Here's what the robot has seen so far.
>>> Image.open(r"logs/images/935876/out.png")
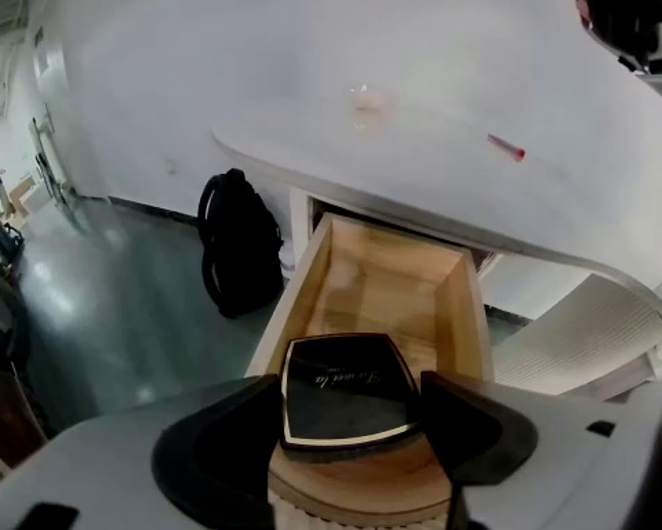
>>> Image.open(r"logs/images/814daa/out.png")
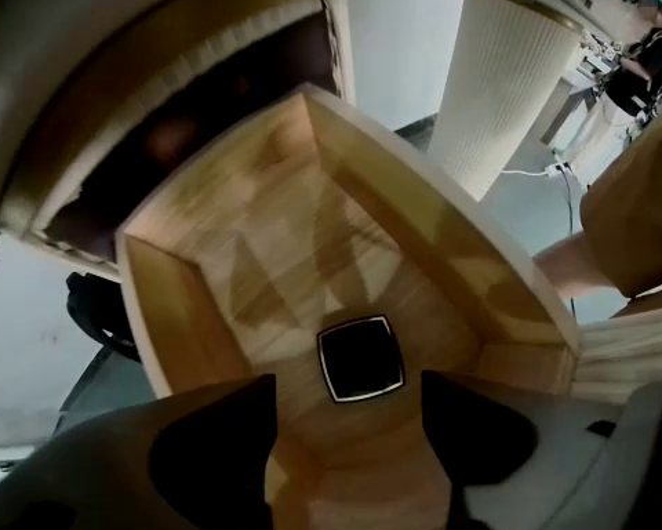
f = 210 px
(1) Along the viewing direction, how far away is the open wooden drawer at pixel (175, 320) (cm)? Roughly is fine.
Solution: About 16 cm.
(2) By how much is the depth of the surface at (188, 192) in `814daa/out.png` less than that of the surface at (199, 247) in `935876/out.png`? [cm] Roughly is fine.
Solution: 94 cm.
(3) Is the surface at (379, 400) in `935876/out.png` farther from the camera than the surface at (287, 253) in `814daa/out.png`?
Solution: No.
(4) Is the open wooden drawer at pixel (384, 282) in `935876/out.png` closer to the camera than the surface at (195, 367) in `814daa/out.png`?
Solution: No.
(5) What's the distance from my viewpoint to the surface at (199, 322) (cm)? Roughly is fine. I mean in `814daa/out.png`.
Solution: About 18 cm.
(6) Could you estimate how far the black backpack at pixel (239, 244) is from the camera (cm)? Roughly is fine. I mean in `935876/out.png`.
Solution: About 74 cm.
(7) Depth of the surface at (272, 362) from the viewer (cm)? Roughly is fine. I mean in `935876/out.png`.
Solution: About 17 cm.
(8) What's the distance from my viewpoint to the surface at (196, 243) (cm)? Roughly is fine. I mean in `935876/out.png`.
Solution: About 114 cm.
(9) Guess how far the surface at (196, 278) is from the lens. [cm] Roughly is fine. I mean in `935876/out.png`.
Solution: About 98 cm.
